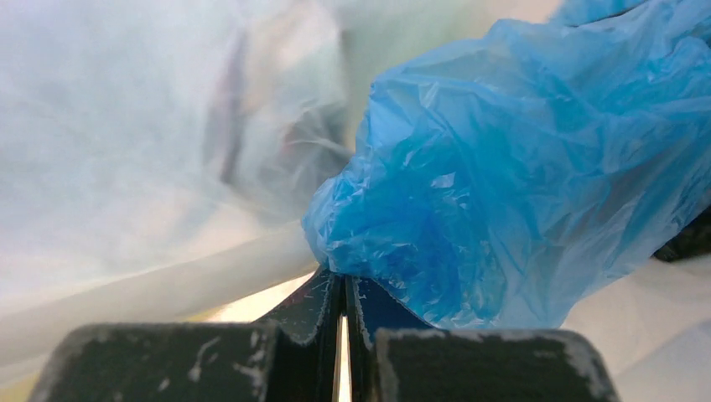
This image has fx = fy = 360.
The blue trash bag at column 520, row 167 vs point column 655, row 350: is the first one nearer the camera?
yes
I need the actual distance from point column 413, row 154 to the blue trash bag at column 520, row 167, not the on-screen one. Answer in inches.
1.6in
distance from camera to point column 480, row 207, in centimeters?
12.0cm
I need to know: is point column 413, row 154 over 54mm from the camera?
yes
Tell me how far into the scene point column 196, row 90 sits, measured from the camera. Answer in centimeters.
23.2cm
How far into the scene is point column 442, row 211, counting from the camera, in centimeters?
11.6cm
